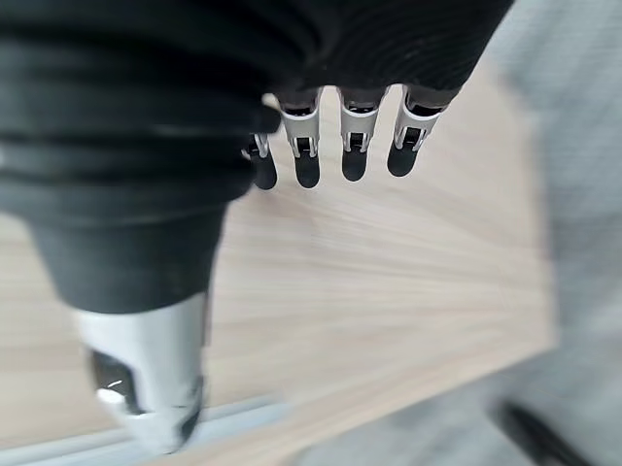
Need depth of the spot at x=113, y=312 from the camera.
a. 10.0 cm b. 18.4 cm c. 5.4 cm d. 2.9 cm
c
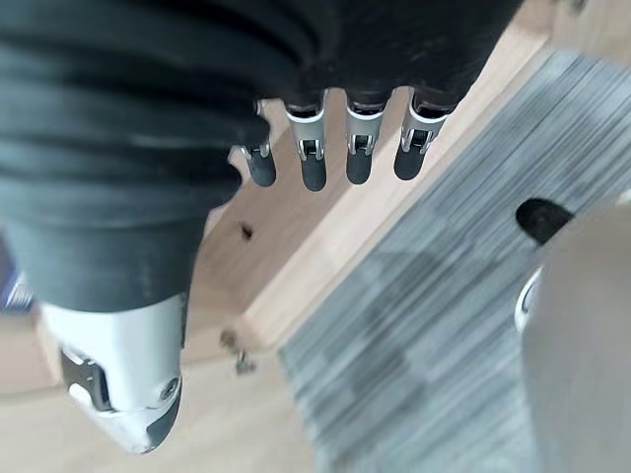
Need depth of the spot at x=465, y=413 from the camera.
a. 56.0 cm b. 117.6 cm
a
